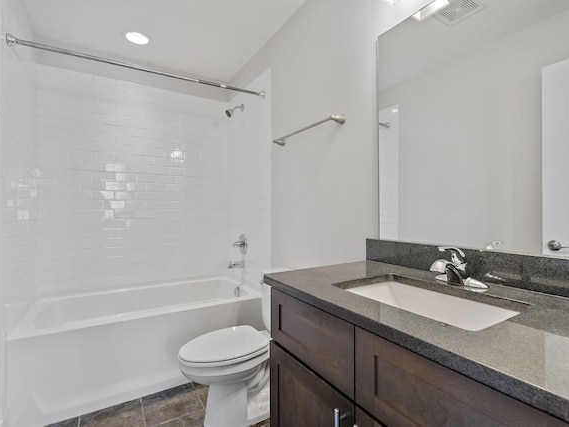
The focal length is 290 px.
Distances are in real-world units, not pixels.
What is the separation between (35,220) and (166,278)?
112 cm

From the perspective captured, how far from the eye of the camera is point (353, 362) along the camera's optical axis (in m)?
0.70

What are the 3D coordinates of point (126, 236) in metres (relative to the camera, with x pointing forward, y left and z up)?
(2.62, 1.44, -0.21)

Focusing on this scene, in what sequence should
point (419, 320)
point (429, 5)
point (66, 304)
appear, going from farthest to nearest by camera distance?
point (66, 304) > point (429, 5) > point (419, 320)

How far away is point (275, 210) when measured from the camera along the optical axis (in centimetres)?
226

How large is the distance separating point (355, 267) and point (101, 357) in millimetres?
1696

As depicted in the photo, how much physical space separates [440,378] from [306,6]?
6.98 ft

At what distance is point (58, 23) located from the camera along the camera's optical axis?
2.13 m

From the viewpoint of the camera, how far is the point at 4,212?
5.16 ft

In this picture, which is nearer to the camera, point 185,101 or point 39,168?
point 39,168

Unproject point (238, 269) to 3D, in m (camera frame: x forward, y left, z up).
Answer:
(2.85, 0.45, -0.55)

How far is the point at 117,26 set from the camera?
2.16m

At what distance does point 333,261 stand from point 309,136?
806mm

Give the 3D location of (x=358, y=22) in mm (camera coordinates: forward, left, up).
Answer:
(1506, -384, 993)

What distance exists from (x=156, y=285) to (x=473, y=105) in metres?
2.69

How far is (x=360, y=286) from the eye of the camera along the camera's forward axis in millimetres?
1019

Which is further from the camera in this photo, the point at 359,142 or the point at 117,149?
the point at 117,149

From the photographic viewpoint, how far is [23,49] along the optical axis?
1.97 meters

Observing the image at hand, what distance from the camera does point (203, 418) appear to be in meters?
1.67

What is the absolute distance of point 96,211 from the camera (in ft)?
8.20

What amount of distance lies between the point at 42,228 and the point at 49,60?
4.45ft

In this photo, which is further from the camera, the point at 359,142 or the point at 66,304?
the point at 66,304

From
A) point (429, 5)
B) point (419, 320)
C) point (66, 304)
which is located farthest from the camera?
point (66, 304)
